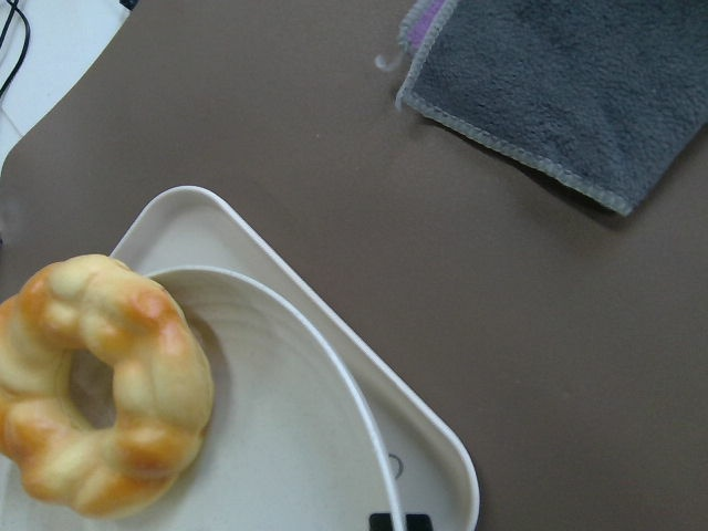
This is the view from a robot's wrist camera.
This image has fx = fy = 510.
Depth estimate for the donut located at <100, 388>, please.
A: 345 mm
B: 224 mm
B
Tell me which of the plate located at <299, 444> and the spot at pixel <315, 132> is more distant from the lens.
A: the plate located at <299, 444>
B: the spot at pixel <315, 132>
B
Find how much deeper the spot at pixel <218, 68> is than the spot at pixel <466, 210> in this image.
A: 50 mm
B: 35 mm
A
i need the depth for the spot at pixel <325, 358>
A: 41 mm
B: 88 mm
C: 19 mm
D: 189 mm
D
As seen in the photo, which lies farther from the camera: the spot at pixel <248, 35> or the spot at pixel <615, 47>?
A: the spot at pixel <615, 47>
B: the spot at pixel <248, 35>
B
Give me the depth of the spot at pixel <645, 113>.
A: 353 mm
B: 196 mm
B
